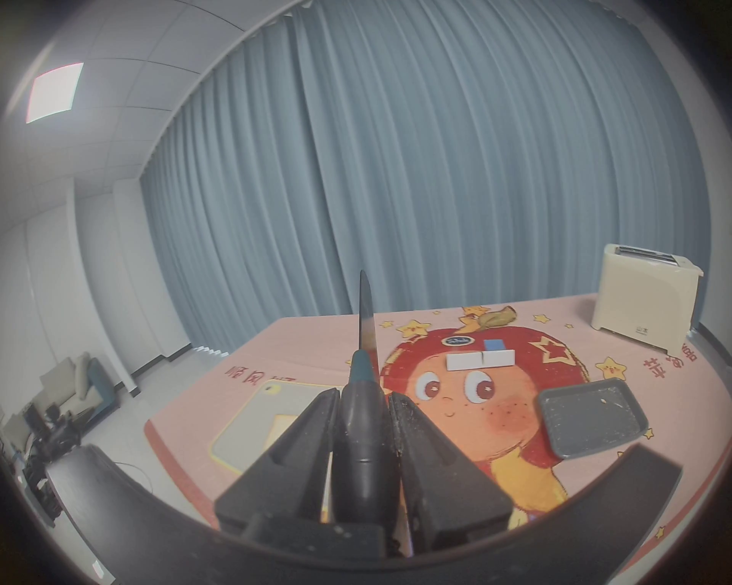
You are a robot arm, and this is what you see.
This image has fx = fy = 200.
larger camera distance the point at column 297, row 167 or the point at column 370, row 390 ... point at column 297, row 167
greater camera distance (the point at column 199, row 327, the point at column 250, row 170) ... point at column 199, row 327
the point at column 463, row 275 distance from the point at column 370, row 390 (centimeters) ... 98.9
